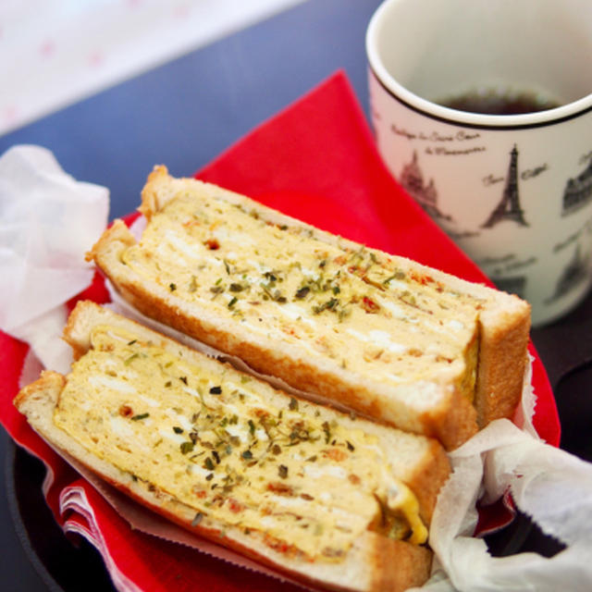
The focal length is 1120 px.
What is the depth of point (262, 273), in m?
0.30
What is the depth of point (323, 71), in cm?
43.4
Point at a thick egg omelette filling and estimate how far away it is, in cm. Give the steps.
Location: (234, 448)
Edge pixels: (70, 376), (425, 534)
Span in the image = sqrt((425 - 70)^2 + (534 - 376)^2) = 389 px
Physical span ≈ 9.7 cm
Depth = focal length * physical span / span in the image = 1120 * 9.7 / 389 = 27.9 cm
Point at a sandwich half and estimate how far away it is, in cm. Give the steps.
Location: (323, 311)
Edge pixels: (108, 229), (519, 388)
Span in the image = sqrt((519 - 108)^2 + (388 - 229)^2) = 441 px
Physical span ≈ 11.6 cm
Depth = focal length * physical span / span in the image = 1120 * 11.6 / 441 = 29.5 cm
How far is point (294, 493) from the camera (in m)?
0.27
